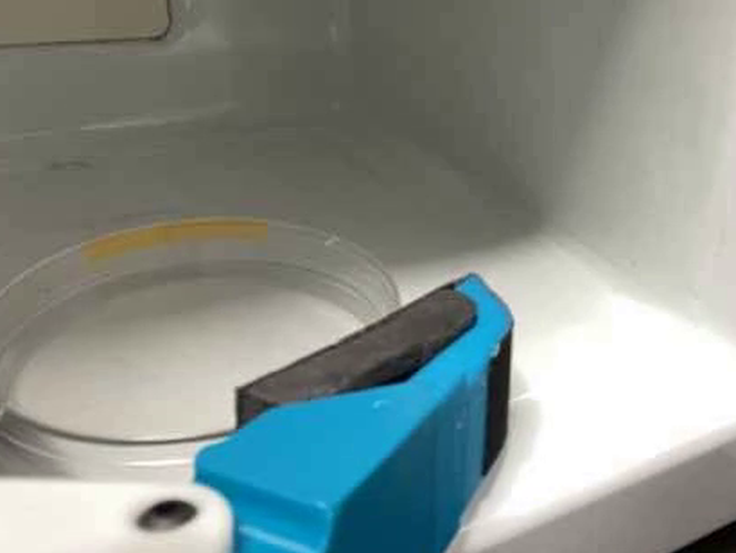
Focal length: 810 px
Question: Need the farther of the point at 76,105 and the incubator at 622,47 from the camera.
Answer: I'd go with the point at 76,105.

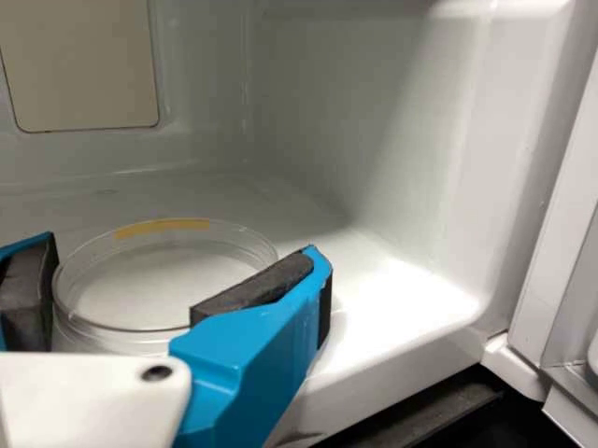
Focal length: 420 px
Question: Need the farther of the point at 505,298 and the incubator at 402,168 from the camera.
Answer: I'd go with the incubator at 402,168.

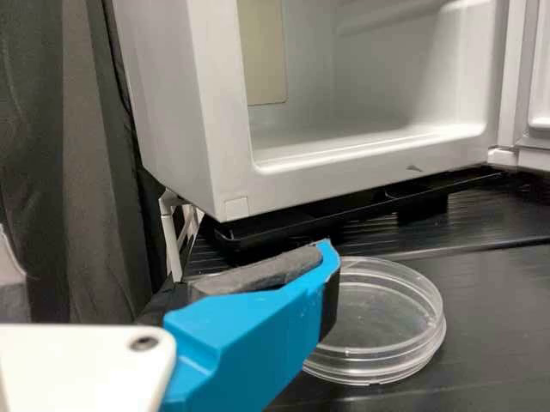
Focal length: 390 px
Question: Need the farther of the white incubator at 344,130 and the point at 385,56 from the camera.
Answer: I'd go with the white incubator at 344,130.

